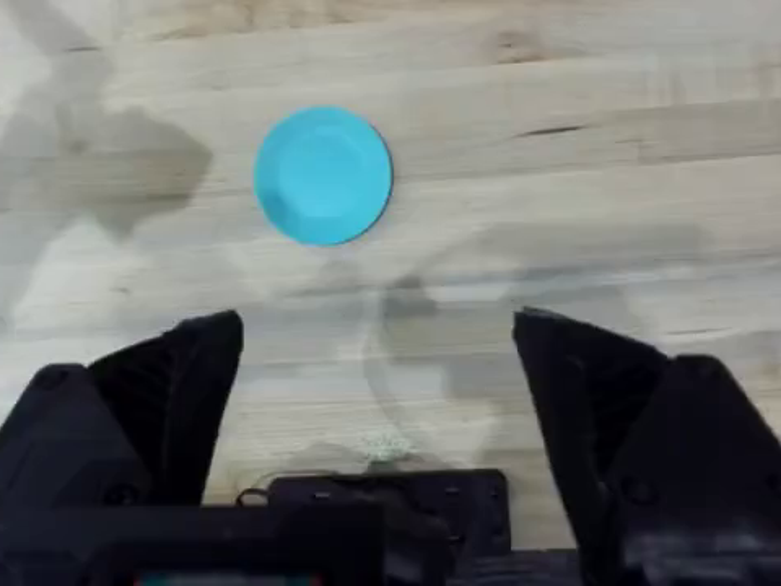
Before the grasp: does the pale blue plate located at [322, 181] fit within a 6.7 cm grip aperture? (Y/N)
N

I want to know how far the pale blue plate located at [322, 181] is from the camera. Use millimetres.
The pale blue plate located at [322, 181] sits about 496 mm away.

